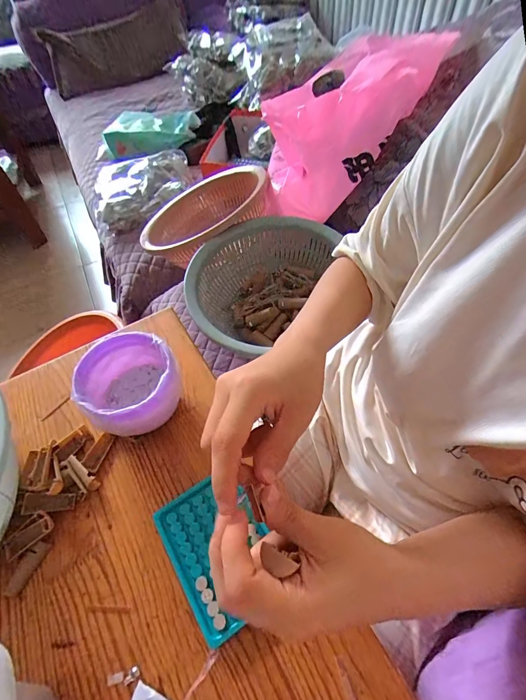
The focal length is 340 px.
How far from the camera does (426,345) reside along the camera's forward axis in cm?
27.6

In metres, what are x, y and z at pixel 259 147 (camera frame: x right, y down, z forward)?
(-0.010, -0.534, 0.894)

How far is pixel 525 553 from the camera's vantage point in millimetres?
261

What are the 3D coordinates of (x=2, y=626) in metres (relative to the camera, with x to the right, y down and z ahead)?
(-0.244, 0.260, 0.318)

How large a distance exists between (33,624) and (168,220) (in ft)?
2.37

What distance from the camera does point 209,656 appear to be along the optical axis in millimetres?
304

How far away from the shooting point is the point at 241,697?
290 millimetres

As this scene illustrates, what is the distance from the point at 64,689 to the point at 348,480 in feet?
1.09

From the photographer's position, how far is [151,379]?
1.438 ft

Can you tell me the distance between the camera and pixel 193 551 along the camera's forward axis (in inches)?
13.50

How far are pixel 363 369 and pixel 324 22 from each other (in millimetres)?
1303

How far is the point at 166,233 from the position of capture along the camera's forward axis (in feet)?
2.48

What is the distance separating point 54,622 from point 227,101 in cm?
126.8

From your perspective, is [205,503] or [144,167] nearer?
[205,503]

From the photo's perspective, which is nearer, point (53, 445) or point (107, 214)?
point (53, 445)

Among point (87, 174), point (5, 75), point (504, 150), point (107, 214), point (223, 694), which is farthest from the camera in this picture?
point (5, 75)

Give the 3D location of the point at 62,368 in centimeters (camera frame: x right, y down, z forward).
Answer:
(-29.1, 2.7, 49.1)

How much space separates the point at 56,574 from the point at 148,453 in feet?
0.47

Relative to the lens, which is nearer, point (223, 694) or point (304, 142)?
point (223, 694)

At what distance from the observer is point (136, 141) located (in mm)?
963

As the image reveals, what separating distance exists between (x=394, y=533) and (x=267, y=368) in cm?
28.6

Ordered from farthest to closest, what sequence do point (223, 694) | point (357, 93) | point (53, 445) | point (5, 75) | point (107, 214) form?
point (5, 75) > point (107, 214) > point (357, 93) > point (53, 445) > point (223, 694)

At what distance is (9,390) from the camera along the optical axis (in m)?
0.46
